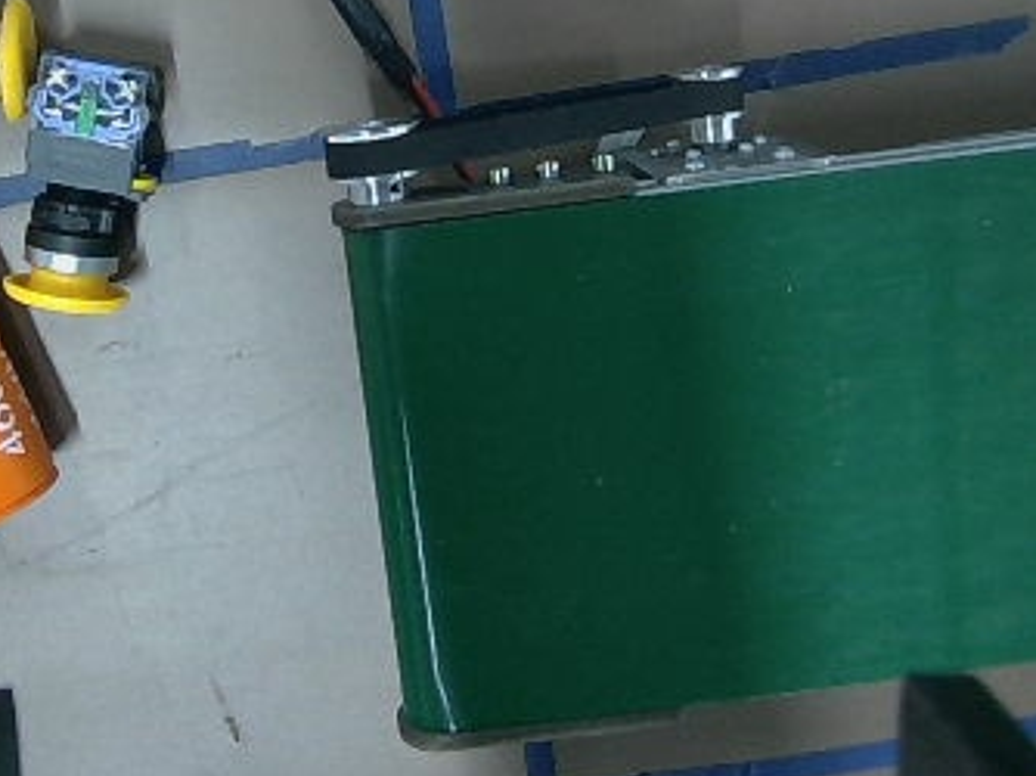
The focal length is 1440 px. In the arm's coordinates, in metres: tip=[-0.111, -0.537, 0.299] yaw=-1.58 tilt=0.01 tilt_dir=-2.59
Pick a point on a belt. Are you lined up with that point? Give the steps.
Belt: pixel (826, 414)
Spot straight below the gripper: (382, 300)
Error right in the image ≈ 0.122 m
Error up in the image ≈ -0.035 m
Image right, in the arm's axes = (cos(yaw), sin(yaw)) = (cos(-1.58), sin(-1.58)) = (-0.009, -1.000)
Image up, in the arm's axes = (-sin(yaw), cos(yaw)) = (1.000, -0.009)
Move = error right * image right + error up * image up = 0.122 * (-0.009, -1.000) + (-0.035) * (1.000, -0.009) = (-0.036, -0.122) m
Goal = tip + move = (-0.111, -0.537) + (-0.036, -0.122) = (-0.147, -0.659) m
Distance to move = sqrt((-0.036)^2 + (-0.122)^2) = 0.127 m
Lined up (within 0.02 m)? 0.127 >= 0.02, so no
